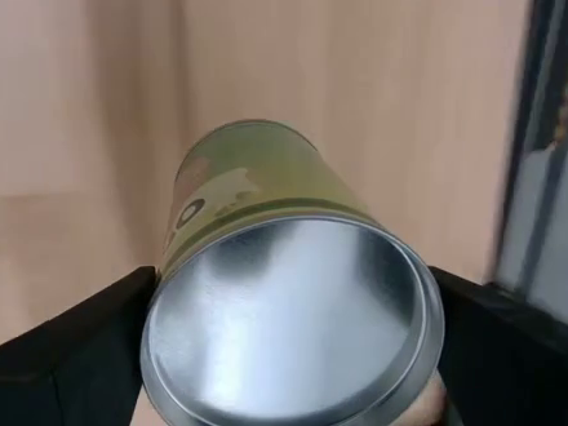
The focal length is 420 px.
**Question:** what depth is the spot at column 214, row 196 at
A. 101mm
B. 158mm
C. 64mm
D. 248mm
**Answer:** A

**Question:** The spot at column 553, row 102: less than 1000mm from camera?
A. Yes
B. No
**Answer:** B

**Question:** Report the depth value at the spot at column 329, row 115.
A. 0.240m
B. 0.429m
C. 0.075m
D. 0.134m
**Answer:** A

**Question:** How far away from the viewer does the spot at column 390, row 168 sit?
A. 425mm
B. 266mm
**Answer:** B

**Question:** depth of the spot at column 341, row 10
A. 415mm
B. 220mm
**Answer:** B

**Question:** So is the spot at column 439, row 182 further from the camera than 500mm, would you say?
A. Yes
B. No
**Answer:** B

